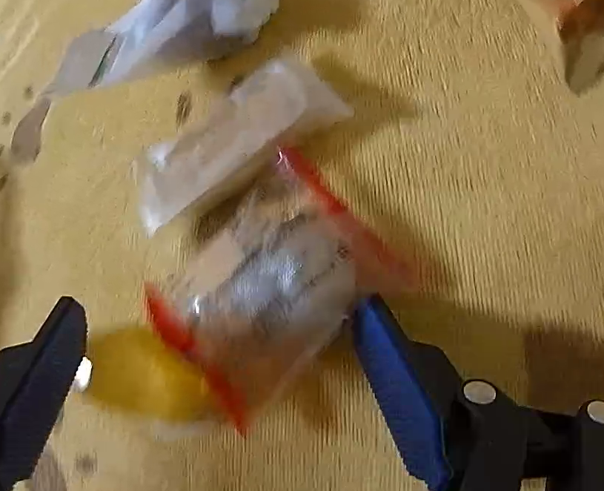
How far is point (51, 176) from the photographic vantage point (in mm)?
203

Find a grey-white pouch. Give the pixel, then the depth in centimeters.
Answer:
(194, 12), 14.2 centimeters

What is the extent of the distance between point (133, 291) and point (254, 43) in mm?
109

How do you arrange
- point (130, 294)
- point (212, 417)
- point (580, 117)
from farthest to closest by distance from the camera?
point (130, 294) > point (212, 417) > point (580, 117)

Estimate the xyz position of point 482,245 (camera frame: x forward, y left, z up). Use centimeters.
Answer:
(12.0, -5.0, -0.1)

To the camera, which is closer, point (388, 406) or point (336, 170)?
point (388, 406)

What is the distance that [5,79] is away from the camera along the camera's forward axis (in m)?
0.252

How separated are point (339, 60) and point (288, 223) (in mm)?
69

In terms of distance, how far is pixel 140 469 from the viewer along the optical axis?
14.5 cm

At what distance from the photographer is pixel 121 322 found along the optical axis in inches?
6.42

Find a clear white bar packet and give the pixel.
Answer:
(239, 139)

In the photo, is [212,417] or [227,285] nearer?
[227,285]

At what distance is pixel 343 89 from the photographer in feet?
0.485

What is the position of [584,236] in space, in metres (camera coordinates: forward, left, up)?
(0.108, -0.078, 0.000)

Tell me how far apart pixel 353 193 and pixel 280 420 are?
72mm

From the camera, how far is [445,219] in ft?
0.412

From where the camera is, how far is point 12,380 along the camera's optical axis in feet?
0.239

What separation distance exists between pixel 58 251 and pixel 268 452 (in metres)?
0.132

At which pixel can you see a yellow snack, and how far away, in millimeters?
(142, 376), 118 millimeters

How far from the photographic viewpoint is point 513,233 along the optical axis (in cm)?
11.7
